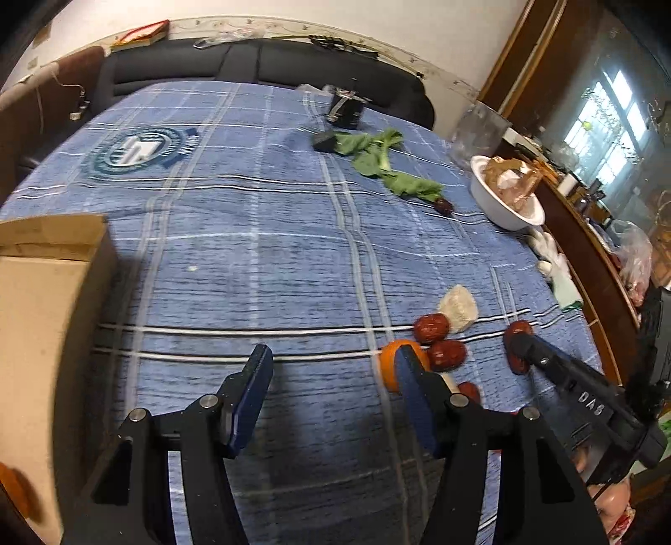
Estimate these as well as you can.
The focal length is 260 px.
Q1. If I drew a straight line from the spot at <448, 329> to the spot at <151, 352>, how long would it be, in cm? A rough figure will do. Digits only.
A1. 19

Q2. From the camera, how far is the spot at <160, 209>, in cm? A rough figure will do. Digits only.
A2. 16

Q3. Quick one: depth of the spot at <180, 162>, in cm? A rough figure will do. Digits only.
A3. 20

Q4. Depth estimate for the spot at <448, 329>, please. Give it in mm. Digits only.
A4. 165

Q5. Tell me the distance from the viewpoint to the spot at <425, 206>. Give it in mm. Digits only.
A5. 282

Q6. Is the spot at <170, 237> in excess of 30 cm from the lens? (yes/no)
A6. No

